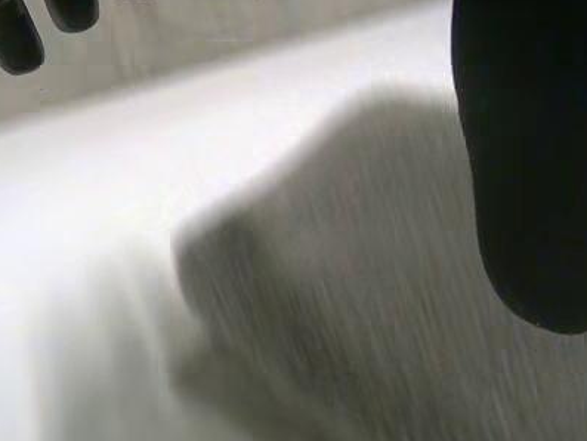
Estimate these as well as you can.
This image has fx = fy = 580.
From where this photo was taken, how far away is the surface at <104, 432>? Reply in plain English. The estimated depth of the surface at <104, 432> from the camera is 12.6 in.
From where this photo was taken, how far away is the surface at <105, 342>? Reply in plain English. The estimated depth of the surface at <105, 342> from the camera is 14.5 in.
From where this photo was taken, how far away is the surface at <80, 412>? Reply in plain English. The estimated depth of the surface at <80, 412> from the camera is 13.0 in.
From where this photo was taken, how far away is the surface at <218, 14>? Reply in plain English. The estimated depth of the surface at <218, 14> from the camera is 26.7 in.
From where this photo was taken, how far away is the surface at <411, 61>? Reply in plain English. The estimated depth of the surface at <411, 61> from the camera is 25.8 in.
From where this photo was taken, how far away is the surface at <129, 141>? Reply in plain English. The estimated depth of the surface at <129, 141> from the camera is 22.6 in.
